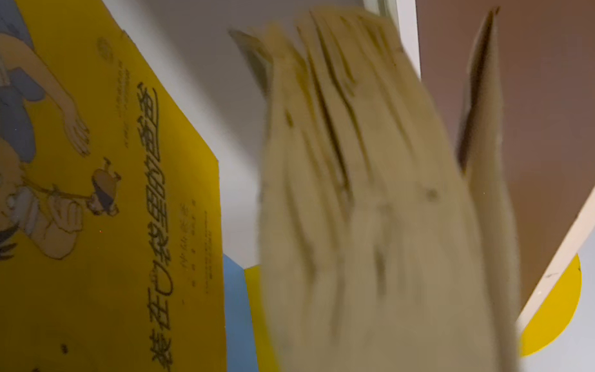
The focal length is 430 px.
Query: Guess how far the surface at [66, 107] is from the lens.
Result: 17.8 cm
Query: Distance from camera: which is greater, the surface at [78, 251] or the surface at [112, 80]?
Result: the surface at [112, 80]
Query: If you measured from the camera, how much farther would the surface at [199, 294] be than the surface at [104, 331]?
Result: 6.9 cm
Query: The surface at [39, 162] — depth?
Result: 16.0 cm
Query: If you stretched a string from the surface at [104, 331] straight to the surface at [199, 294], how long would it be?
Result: 7.1 cm
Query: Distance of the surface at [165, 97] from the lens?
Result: 25.5 cm
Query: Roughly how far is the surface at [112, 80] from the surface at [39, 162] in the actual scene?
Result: 6.1 cm
